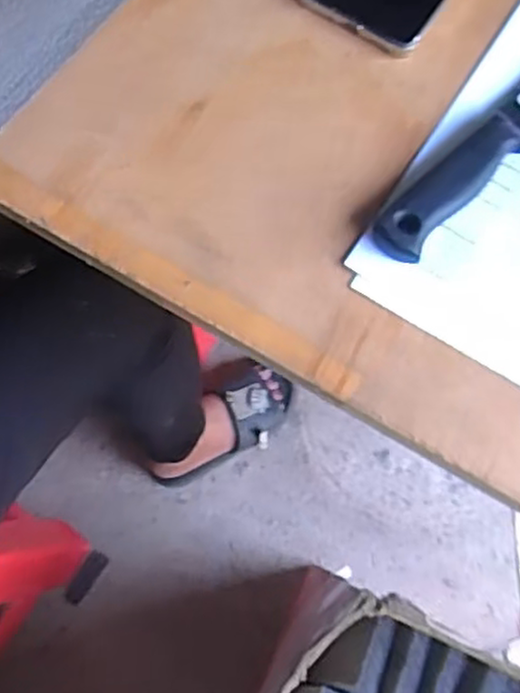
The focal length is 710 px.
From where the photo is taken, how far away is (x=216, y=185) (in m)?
0.38

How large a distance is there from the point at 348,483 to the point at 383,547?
99 millimetres

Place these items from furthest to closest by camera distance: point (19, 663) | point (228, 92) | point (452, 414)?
point (19, 663) → point (228, 92) → point (452, 414)

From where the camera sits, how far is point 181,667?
1024 mm

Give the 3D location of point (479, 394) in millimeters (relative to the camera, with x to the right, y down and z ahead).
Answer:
(107, 22, 352)

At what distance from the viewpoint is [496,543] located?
1.06 meters

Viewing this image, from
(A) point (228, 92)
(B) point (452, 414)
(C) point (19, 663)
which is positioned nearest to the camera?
(B) point (452, 414)

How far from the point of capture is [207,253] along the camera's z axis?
1.212ft

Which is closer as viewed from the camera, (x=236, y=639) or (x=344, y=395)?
(x=344, y=395)

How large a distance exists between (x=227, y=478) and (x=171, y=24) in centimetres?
77.7

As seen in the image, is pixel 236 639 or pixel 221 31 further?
pixel 236 639

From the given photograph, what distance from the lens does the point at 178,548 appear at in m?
1.06

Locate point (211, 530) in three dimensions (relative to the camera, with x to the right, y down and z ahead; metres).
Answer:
(-0.070, 0.261, 1.063)

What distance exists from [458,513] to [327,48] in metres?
0.83

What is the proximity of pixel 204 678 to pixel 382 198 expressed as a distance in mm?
842

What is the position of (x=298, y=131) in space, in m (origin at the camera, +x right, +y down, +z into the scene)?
(0.022, -0.122, 0.389)

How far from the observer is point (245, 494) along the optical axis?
1075 millimetres

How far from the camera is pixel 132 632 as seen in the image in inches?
40.88

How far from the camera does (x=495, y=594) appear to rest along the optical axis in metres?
1.04

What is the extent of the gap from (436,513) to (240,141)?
0.82 meters

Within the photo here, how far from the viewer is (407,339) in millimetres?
358

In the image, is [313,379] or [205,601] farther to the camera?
[205,601]

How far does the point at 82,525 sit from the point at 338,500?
0.38 meters
